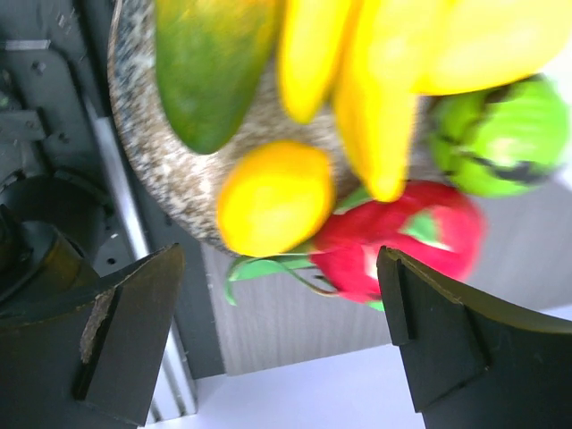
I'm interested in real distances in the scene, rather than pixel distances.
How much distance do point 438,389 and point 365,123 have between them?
123 millimetres

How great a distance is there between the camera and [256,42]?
0.16 meters

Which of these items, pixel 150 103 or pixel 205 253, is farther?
pixel 205 253

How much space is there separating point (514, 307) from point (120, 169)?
0.24 meters

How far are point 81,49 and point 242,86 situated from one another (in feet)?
0.35

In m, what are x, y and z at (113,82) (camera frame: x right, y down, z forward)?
(-0.094, -0.071, 0.188)

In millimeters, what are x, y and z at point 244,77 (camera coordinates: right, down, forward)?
(-20, -64, 163)

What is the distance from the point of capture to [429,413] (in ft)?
0.34

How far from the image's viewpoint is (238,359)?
38.9cm

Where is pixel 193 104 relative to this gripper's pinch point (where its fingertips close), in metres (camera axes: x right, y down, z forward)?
(-0.041, -0.069, 0.014)

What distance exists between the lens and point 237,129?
18.5cm

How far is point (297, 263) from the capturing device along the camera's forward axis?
0.838 feet

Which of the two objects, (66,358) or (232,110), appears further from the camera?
(232,110)

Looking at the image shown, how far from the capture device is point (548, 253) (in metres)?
0.40

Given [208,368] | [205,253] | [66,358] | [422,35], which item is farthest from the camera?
[208,368]

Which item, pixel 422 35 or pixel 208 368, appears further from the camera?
pixel 208 368

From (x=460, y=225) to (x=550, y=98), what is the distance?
0.281 feet

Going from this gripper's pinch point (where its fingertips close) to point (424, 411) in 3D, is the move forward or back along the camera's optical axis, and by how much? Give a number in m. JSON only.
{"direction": "back", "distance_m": 0.044}

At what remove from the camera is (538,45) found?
0.563ft

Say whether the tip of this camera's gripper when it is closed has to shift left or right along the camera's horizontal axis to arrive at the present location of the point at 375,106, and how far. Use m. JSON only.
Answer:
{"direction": "right", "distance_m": 0.046}

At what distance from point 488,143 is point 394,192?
0.06 metres

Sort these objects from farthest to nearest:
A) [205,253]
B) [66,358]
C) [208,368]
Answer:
[208,368] > [205,253] > [66,358]

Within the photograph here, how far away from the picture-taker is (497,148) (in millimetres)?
198

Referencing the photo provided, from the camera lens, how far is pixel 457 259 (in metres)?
0.22

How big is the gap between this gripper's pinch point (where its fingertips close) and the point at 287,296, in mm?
209

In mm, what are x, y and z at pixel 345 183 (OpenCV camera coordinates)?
(44, -23, 266)

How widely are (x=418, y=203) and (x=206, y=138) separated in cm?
13.5
